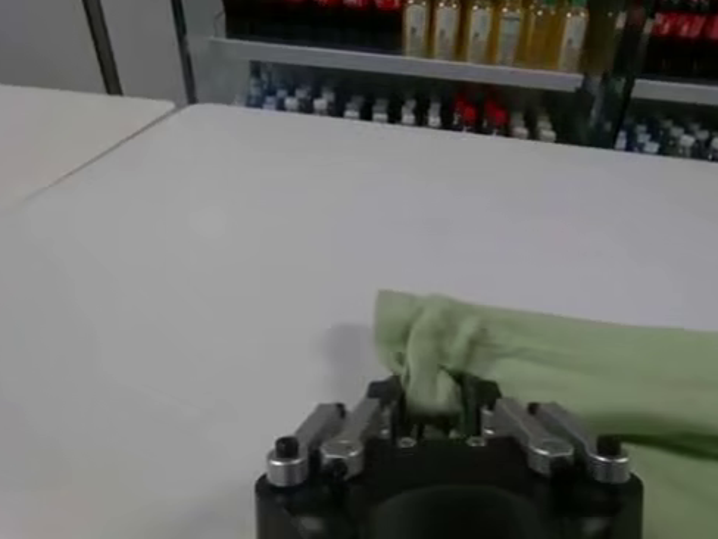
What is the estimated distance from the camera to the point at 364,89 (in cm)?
139.1

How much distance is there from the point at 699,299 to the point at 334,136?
14.18 inches

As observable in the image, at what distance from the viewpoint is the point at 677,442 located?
0.699ft

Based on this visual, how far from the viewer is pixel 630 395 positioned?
0.760ft

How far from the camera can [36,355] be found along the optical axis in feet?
0.84

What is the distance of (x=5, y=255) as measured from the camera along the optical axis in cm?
32.2

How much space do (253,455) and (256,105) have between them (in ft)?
3.93

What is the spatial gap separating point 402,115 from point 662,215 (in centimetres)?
93.4

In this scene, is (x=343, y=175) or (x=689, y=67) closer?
(x=343, y=175)

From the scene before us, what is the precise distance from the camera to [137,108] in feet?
1.79

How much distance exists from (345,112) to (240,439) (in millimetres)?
1151

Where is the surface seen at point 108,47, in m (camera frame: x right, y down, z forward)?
(-0.899, -0.797, 1.837)

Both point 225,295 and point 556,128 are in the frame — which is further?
point 556,128

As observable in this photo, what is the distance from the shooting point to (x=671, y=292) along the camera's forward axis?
12.22 inches

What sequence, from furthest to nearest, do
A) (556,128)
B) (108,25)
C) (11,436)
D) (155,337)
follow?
(108,25), (556,128), (155,337), (11,436)

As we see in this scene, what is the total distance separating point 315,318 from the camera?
282 mm

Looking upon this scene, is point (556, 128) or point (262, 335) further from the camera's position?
point (556, 128)

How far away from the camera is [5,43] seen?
1882mm

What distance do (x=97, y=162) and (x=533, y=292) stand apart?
37.6cm

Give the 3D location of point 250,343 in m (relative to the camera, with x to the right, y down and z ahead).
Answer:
(-0.057, 0.040, 0.265)

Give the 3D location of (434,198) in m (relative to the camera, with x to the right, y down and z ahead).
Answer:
(0.064, -0.060, 0.404)

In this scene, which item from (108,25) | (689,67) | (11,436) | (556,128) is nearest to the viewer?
(11,436)

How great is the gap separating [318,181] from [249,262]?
0.13 metres
